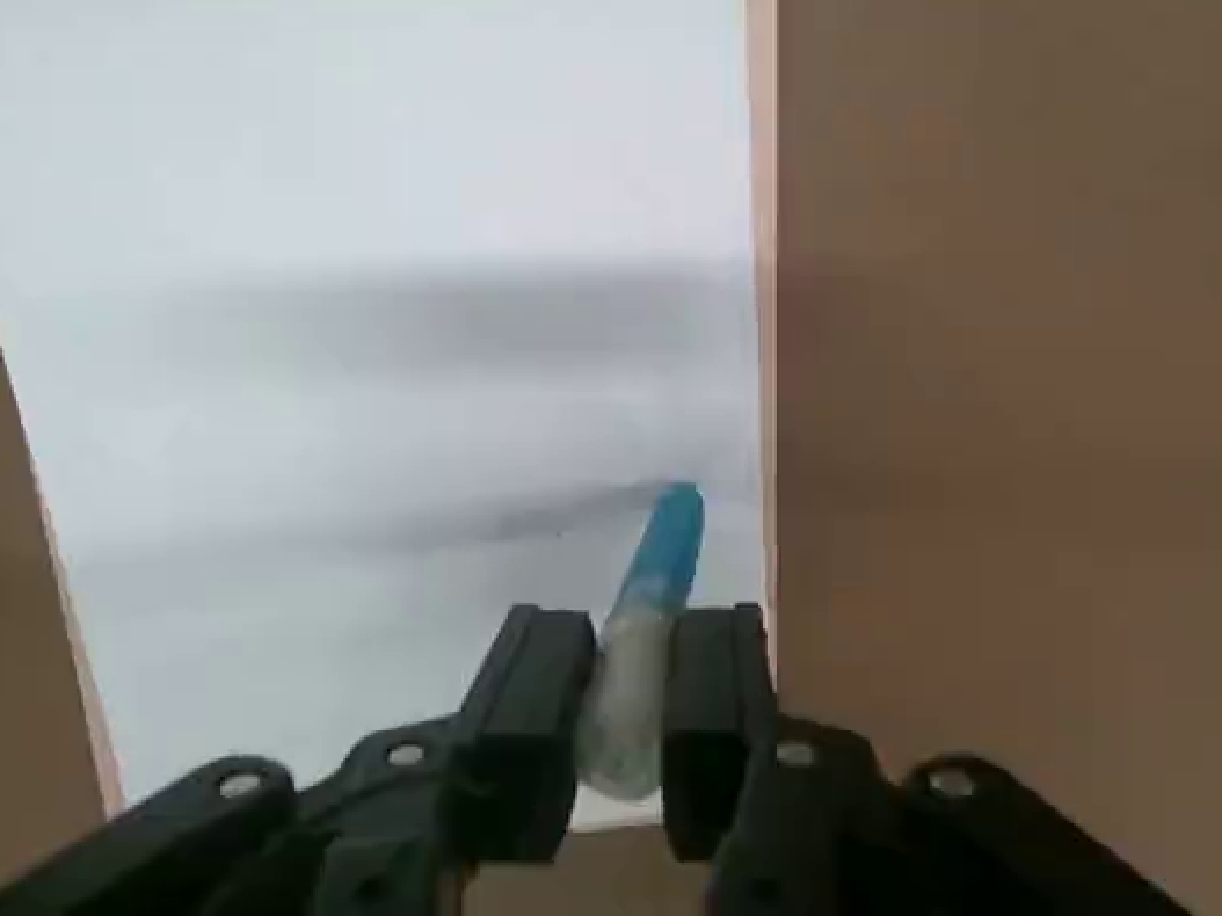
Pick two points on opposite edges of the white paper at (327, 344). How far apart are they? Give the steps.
Real span ≈ 21.5 cm
Opposite edges: (4, 358), (757, 327)
Span in pixels = √((757 − 4)² + (358 − 327)²) = 754 px
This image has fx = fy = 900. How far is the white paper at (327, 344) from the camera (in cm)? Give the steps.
Distance from the camera = focal length × real span / span in pixels = 900 × 21.5 / 754 = 25.7 cm
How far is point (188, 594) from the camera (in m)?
0.274
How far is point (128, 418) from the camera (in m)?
0.258
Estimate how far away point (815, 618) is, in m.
0.308
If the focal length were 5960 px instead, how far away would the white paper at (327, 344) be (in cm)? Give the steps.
Distance from the camera = focal length × real span / span in pixels = 5960 × 21.5 / 754 = 169.9 cm
